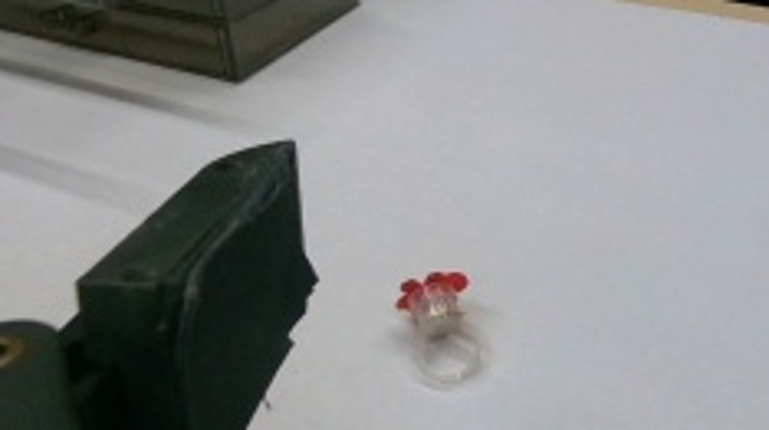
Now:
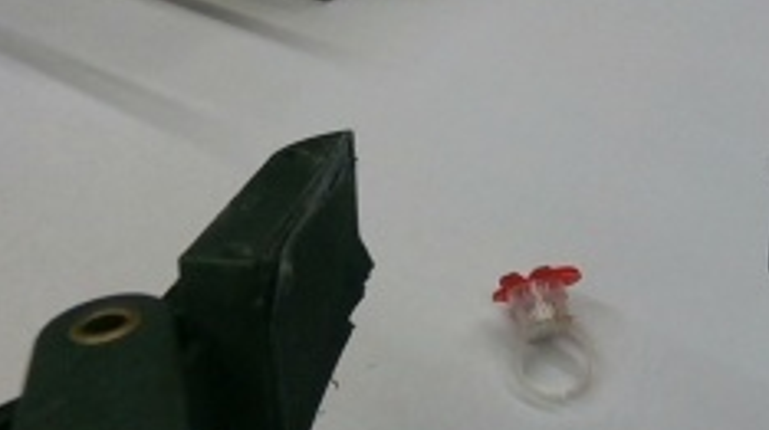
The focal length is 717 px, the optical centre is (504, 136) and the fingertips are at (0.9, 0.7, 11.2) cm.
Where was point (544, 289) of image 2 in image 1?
[437, 292]
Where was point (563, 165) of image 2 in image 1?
[452, 203]
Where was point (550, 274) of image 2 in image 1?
[442, 279]
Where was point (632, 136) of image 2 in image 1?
[512, 176]
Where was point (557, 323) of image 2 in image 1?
[449, 318]
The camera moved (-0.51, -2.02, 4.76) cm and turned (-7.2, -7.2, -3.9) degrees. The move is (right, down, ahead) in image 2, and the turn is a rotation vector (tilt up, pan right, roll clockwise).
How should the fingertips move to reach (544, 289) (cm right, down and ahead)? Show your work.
Match in image 1: (437, 292)
Lens distortion: small
Without the rotation = (437, 292) rotated by (7.2, 7.2, 3.9) degrees = (521, 197)
Parallax in y = 197 - 289 = -92 px
Pixels from centre = 197 - 136 = 61 px
Depth = (focal length * move down - pixels from centre * move ahead) / parallax = (717 * (-2.02) - 61 * 4.76) / (-92) = (-1448.34 - 290.36) / (-92) = -1738.7 / (-92) = 18.9 cm
Right of the camera = (x - centre x) * depth / focal length = (544 - 504) * 18.9 / 717 = 1.1 cm
Down from the camera = (y - centre y) * depth / focal length = (289 - 136) * 18.9 / 717 = 4.0 cm
Offset = (right, down, depth) - fingertips = (1.1, 4.0, 18.9) - (0.9, 0.7, 11.2) = (0.2, 3.3, 7.7) cm
Is that point where the fingertips would close? no
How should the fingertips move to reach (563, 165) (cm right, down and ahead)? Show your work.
Match in image 1: (452, 203)
Lens distortion: small
Without the rotation = (452, 203) rotated by (7.2, 7.2, 3.9) degrees = (541, 112)
Parallax in y = 112 - 165 = -53 px
Pixels from centre = 112 - 136 = -24 px
Depth = (focal length * move down - pixels from centre * move ahead) / parallax = (717 * (-2.02) - (-24) * 4.76) / (-53) = (-1448.34 - (-114.24)) / (-53) = -1334.1 / (-53) = 25.2 cm
Right of the camera = (x - centre x) * depth / focal length = (563 - 504) * 25.2 / 717 = 2.1 cm
Down from the camera = (y - centre y) * depth / focal length = (165 - 136) * 25.2 / 717 = 1.0 cm
Offset = (right, down, depth) - fingertips = (2.1, 1.0, 25.2) - (0.9, 0.7, 11.2) = (1.2, 0.3, 14.0) cm
Is that point where the fingertips would close? no
